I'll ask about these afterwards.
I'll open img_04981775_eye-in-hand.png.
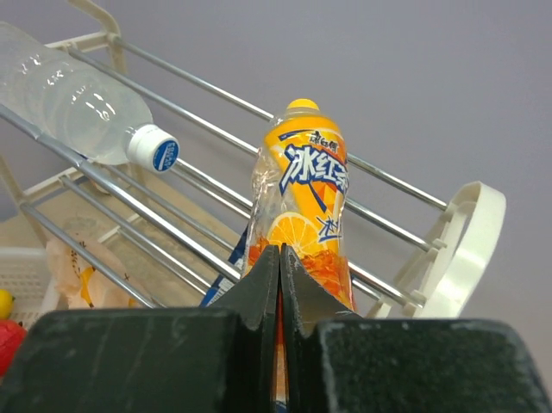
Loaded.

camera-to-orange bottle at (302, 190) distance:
7.3 inches
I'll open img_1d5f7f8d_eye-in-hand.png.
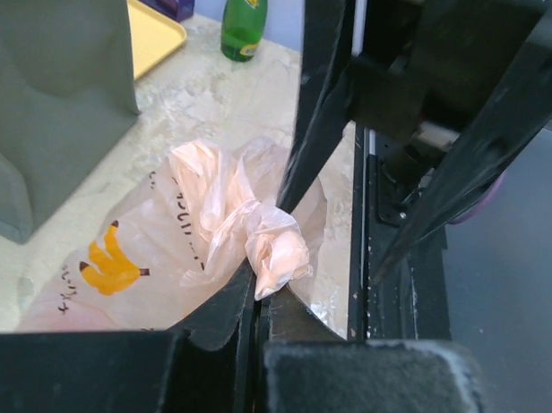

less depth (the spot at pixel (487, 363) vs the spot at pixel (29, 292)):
the spot at pixel (29, 292)
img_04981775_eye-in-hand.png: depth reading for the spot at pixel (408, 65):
13.7 inches
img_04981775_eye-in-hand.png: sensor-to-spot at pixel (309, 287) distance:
3.8 inches
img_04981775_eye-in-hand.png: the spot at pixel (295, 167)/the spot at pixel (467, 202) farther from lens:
the spot at pixel (467, 202)
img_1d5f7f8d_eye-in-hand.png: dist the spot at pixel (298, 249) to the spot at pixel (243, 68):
21.2 inches
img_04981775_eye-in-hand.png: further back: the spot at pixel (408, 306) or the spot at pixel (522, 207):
the spot at pixel (522, 207)
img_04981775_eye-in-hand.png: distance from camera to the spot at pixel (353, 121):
16.4 inches
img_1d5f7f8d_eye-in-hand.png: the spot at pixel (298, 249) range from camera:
4.7 inches
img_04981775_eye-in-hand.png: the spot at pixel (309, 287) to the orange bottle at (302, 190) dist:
3.8 inches
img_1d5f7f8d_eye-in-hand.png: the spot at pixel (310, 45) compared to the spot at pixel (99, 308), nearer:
the spot at pixel (310, 45)
